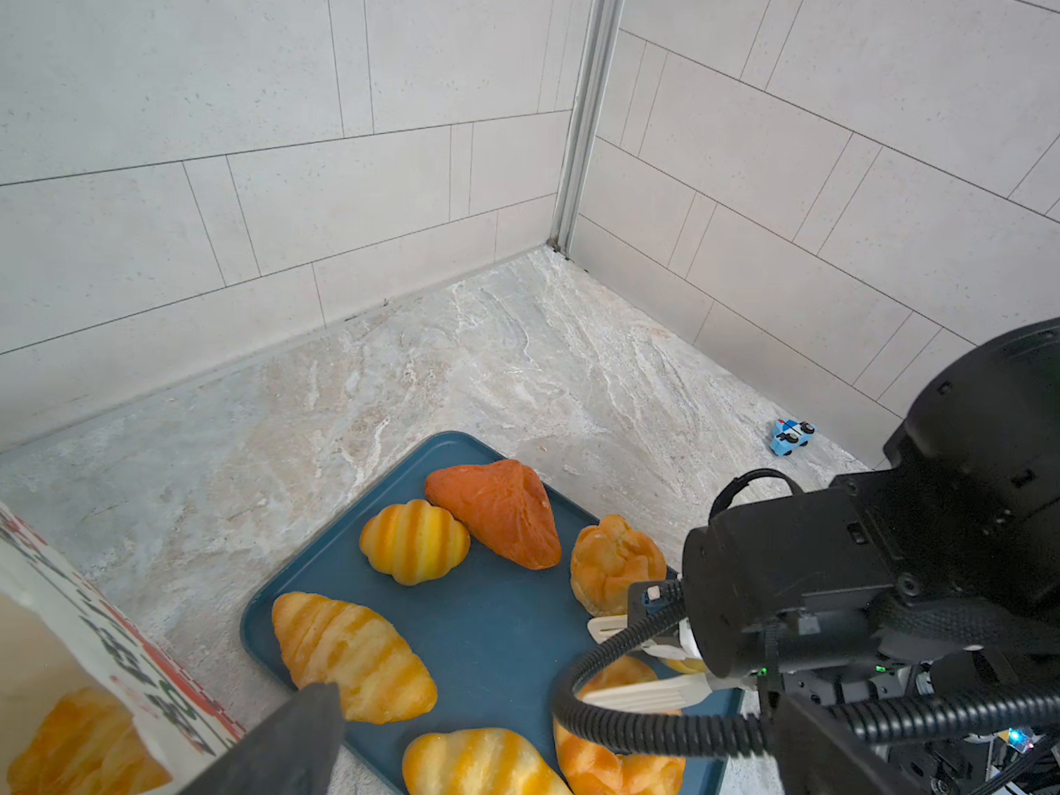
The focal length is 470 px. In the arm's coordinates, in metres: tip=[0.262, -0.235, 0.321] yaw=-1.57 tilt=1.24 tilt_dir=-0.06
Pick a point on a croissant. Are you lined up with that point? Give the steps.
Croissant: at (83, 753)
Where the gripper would land if it went straight down: below the picture
Gap right in the picture ≈ -0.235 m
Gap up in the picture ≈ 0.041 m
Picture right, in the arm's axes = (cos(yaw), sin(yaw)) = (cos(-1.57), sin(-1.57)) = (0.001, -1.000)
Picture up, in the arm's axes = (-sin(yaw), cos(yaw)) = (1.000, 0.001)
Move = gap right × picture right + gap up × picture up = -0.235 × (0.001, -1.000) + 0.041 × (1.000, 0.001) = (0.041, 0.235) m
Goal = tip + move = (0.262, -0.235) + (0.041, 0.235) = (0.303, 0.000) m
Distance to move = √(0.041² + 0.235²) = 0.239 m
Lined up (within 0.02 m)? 0.239 ≥ 0.02, so no
